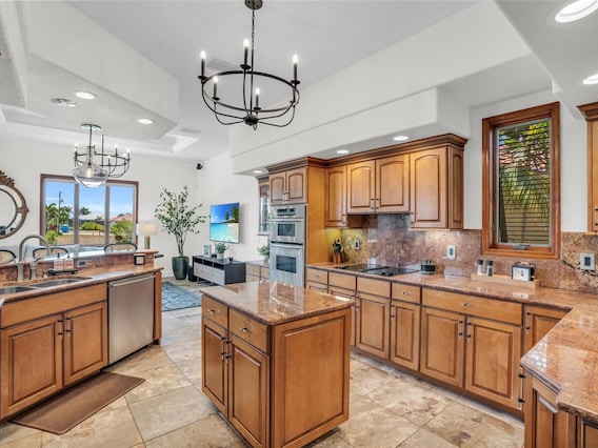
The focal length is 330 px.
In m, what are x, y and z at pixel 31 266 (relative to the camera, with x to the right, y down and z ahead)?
(-2.49, 0.40, 3.06)

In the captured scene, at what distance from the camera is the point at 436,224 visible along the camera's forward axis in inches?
126

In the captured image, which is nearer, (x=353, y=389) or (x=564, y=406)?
(x=564, y=406)

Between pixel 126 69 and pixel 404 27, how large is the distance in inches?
98.9

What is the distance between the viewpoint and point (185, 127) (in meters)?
5.75

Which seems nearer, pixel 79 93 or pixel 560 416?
pixel 560 416

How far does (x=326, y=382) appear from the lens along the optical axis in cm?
213

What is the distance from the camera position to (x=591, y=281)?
258 cm

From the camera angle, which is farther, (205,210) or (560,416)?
(205,210)

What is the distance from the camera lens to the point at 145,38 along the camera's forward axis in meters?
2.99

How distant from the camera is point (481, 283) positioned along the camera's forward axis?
117 inches

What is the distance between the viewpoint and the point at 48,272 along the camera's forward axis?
10.5ft

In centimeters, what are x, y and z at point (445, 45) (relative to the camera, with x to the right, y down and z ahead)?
(121, -147, 267)

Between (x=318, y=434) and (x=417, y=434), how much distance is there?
754mm

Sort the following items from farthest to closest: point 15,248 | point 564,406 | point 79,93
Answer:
point 15,248
point 79,93
point 564,406

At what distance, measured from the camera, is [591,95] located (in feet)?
7.06

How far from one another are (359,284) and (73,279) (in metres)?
2.87

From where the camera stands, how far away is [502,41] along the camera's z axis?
92.7 inches

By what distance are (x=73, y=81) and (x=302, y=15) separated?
189cm

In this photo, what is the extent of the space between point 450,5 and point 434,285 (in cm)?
227

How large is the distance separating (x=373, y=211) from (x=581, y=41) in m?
2.42

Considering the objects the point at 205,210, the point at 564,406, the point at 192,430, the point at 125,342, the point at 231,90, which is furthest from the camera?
the point at 205,210

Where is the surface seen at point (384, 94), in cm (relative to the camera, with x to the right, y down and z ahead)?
(83, -126, 315)
